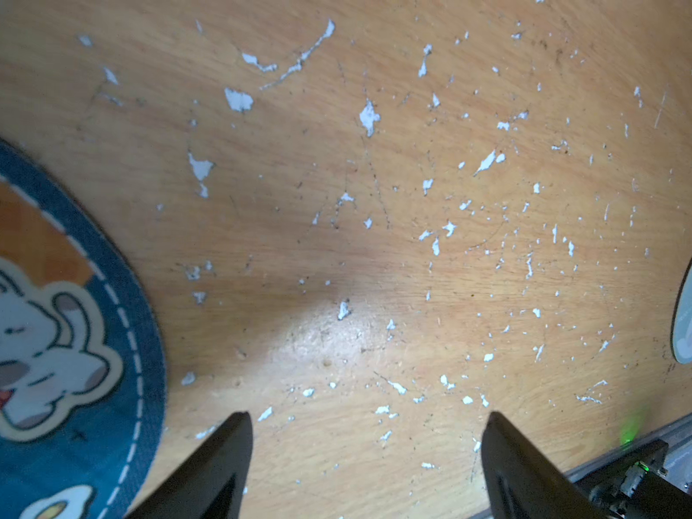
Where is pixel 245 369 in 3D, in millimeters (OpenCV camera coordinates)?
(-40, 42, 119)

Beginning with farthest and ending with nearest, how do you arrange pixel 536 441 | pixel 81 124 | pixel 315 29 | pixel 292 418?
1. pixel 536 441
2. pixel 292 418
3. pixel 315 29
4. pixel 81 124

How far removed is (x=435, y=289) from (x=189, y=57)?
13.7 centimetres

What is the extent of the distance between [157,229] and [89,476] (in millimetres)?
83

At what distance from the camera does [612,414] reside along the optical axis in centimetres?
29.3

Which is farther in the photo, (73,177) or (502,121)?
(502,121)

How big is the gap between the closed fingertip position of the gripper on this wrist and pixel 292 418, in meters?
0.05

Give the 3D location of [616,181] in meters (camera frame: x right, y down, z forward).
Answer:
(0.201, -0.054, 0.210)

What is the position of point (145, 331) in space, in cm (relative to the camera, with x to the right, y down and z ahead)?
(-6.8, 2.3, 10.0)

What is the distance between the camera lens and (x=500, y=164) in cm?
15.6

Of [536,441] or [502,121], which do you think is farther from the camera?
[536,441]

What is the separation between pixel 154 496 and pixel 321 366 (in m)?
0.08

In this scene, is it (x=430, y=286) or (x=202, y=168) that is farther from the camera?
(x=430, y=286)

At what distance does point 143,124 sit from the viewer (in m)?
0.09

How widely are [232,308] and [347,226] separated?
0.06m

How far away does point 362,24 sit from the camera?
0.11 metres

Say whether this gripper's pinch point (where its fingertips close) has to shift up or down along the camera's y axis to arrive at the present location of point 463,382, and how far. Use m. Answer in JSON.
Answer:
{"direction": "down", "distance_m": 0.022}

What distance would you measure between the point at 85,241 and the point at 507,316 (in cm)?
21.0

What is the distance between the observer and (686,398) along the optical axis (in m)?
0.39

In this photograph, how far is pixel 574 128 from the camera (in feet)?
0.58

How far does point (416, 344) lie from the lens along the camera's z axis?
0.511 ft

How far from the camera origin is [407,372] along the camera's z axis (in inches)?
6.19

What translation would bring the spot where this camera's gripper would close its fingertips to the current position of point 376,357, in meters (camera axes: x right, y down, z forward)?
(0.013, -0.004, 0.051)

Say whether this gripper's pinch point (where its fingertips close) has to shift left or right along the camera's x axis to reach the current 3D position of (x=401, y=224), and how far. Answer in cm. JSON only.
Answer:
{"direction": "right", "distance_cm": 2.4}

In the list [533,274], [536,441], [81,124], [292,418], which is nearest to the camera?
[81,124]

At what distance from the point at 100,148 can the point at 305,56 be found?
72mm

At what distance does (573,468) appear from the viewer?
0.913 ft
